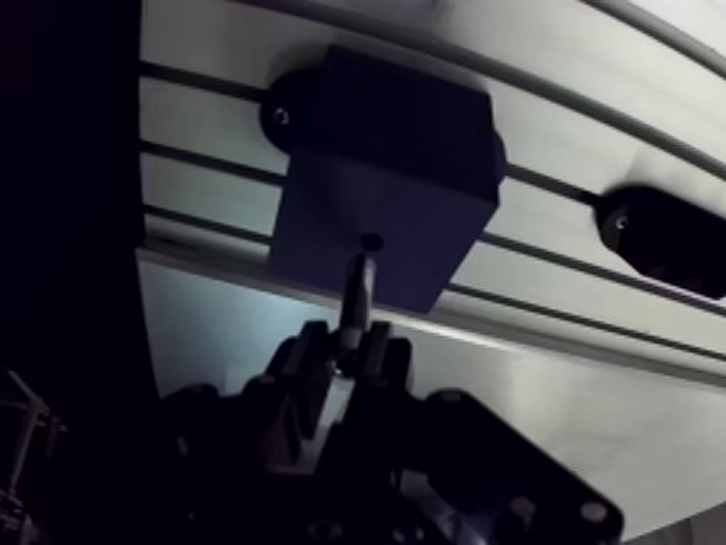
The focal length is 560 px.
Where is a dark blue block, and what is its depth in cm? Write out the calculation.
Position in the image: (387, 138)
Edge pixels: (290, 157), (491, 213)
Span in the image = √((491 - 290)² + (213 - 157)²) = 209 px
Actual span ≈ 7.4 cm
Depth = focal length × actual span / span in the image = 560 × 7.4 / 209 = 19.8 cm
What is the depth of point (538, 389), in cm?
43.3
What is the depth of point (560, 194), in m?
0.287
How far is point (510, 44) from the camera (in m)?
0.214
